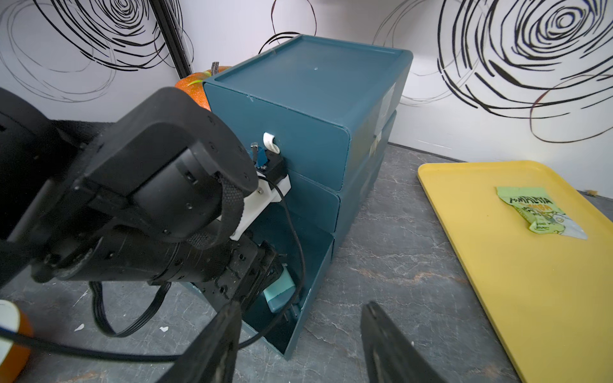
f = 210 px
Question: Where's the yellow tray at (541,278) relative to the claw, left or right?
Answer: right

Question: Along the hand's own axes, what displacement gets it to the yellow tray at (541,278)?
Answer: 348 mm to the right, 156 mm down, 165 mm forward

